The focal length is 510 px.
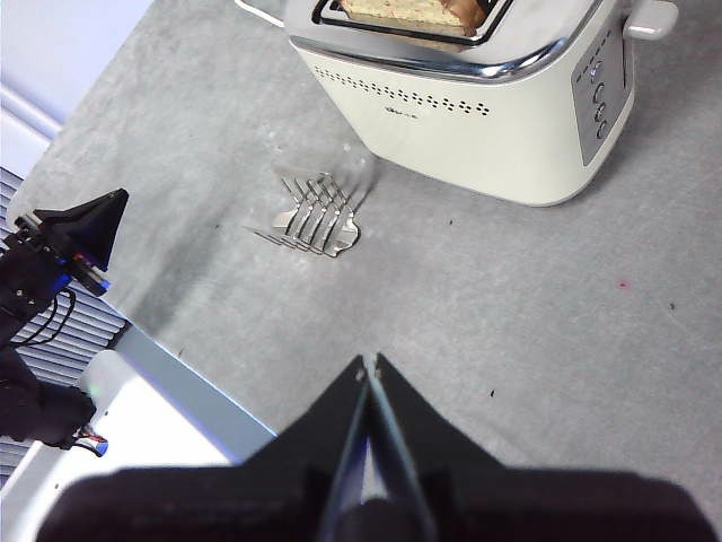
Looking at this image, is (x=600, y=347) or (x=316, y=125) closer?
(x=600, y=347)

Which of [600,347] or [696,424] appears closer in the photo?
[696,424]

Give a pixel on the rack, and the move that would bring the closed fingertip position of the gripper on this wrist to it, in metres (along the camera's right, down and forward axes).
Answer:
(317,215), offset (-0.058, -0.088, 0.425)

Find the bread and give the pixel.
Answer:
[411,12]

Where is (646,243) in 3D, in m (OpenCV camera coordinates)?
(0.216, -0.020, 0.399)

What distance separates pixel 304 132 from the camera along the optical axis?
614 millimetres

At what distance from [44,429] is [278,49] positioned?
539 mm

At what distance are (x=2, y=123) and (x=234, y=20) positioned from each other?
82.5cm

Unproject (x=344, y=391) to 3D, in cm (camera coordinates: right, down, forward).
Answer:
(-0.5, 2.5, 10.6)

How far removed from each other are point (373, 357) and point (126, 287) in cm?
36.0

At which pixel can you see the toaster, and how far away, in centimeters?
(473, 102), 33.2 centimeters

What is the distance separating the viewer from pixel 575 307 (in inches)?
15.84

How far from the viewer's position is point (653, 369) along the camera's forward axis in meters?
0.36

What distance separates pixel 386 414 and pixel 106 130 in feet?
2.81

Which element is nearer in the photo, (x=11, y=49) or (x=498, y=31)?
(x=498, y=31)

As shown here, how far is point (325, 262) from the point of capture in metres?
0.52

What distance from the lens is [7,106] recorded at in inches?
48.24

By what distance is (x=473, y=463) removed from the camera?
80 millimetres

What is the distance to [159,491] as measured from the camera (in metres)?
0.05

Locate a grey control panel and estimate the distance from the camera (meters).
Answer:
(599, 90), 0.350 meters

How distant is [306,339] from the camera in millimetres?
497
